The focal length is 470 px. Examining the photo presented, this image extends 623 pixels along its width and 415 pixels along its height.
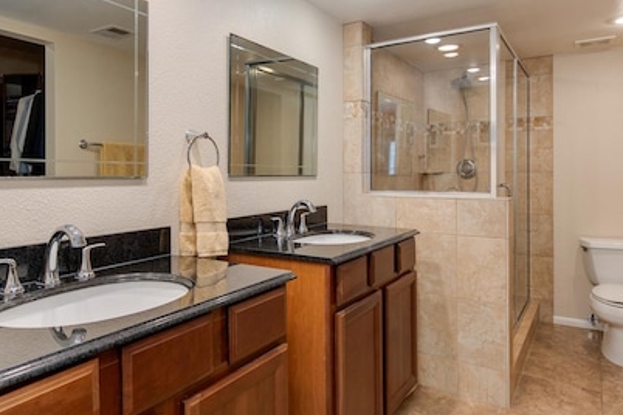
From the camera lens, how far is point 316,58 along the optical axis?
8.70 feet

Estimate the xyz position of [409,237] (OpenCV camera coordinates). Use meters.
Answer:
(0.49, 0.15, 2.42)

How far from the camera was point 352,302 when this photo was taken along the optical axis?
1.89m

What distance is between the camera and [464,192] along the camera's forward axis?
274cm

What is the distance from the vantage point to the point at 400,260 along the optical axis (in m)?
2.34

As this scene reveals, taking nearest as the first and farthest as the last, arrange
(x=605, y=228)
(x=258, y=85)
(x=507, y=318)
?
(x=258, y=85)
(x=507, y=318)
(x=605, y=228)

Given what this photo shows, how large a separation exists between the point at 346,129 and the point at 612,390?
212cm

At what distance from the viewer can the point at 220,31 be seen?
6.36 ft

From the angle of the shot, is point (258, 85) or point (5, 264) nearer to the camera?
point (5, 264)

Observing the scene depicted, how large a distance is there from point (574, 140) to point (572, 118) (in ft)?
0.56

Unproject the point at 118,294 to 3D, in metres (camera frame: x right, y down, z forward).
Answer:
(-0.57, 0.26, 1.35)

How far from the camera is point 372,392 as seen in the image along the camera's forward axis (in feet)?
6.86

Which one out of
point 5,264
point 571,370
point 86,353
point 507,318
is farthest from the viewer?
point 571,370

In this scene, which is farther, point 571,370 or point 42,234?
point 571,370

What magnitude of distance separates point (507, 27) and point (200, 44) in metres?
2.18

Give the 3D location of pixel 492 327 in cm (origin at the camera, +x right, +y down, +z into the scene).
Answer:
(96, 63, 262)

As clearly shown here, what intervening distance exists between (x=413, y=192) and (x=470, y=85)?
28.9 inches

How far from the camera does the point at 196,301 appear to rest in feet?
3.74

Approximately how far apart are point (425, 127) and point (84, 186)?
2264 millimetres

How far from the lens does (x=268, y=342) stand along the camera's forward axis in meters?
1.42

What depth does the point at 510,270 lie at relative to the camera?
8.69 feet

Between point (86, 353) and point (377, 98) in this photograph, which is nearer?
point (86, 353)

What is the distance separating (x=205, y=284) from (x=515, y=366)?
85.7 inches
